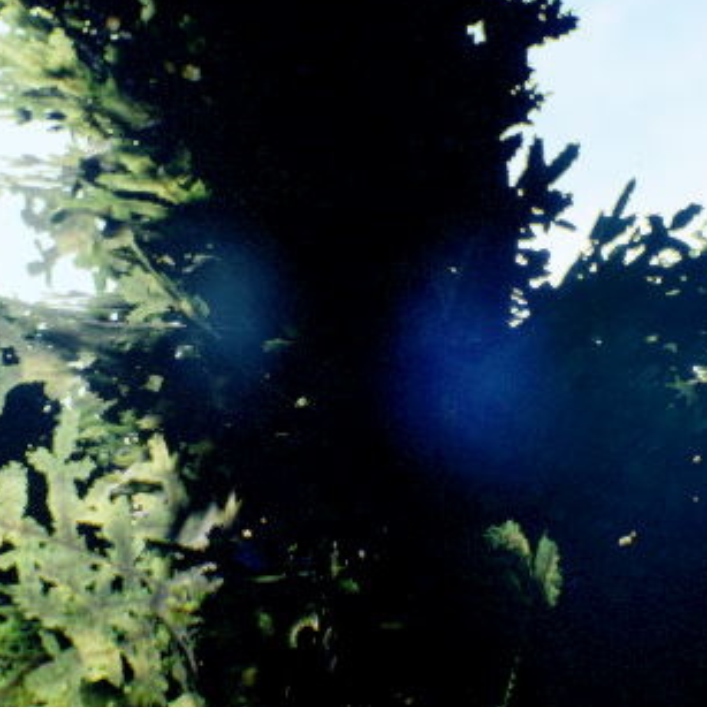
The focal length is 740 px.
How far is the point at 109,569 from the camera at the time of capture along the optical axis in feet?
12.7

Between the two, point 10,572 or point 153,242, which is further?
point 10,572

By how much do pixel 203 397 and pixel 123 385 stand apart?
0.84 meters

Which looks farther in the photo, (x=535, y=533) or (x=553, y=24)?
(x=553, y=24)

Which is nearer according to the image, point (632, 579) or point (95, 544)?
point (632, 579)

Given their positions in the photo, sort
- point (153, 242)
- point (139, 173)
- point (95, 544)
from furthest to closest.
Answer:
point (95, 544) → point (153, 242) → point (139, 173)

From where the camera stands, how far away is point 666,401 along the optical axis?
3953 millimetres

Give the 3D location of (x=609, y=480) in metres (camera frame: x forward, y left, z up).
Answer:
(4.11, -1.40, -0.69)

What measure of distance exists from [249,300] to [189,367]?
0.74 metres

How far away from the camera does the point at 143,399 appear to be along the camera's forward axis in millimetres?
4752

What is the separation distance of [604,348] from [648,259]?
843mm

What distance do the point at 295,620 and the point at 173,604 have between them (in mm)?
763

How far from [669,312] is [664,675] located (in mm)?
2477

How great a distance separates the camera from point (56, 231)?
22.9 ft

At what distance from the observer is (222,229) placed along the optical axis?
191 inches

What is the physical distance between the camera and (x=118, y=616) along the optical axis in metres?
3.84

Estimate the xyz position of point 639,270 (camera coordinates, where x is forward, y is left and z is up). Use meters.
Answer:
(4.92, -1.88, 0.55)

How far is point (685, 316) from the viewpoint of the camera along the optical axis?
16.8ft

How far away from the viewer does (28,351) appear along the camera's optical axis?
5395 mm

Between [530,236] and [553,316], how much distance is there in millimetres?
1905

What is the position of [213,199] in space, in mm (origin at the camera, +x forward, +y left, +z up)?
(4540, 883, 963)

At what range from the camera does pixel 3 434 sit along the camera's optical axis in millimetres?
21803

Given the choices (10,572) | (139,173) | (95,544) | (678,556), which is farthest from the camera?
(95,544)
